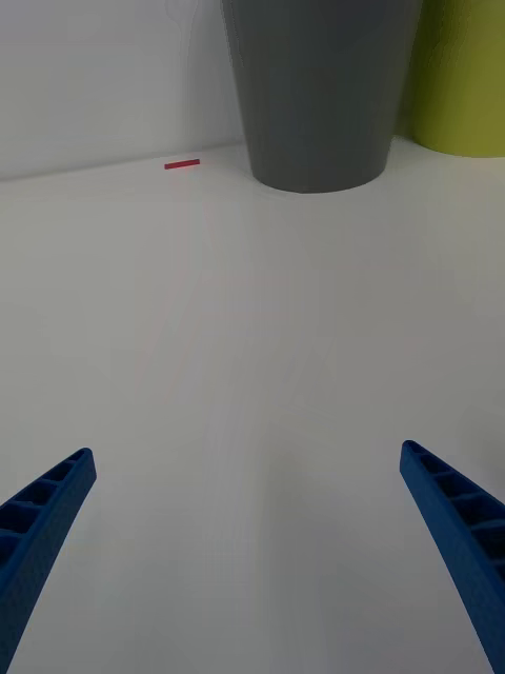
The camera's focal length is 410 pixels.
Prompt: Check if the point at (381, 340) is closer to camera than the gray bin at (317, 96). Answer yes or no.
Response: Yes.

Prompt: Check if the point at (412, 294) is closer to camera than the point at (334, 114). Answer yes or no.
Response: Yes.

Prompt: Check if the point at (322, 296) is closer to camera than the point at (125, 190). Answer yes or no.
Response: Yes.

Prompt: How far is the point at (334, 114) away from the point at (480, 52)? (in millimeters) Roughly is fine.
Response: 163

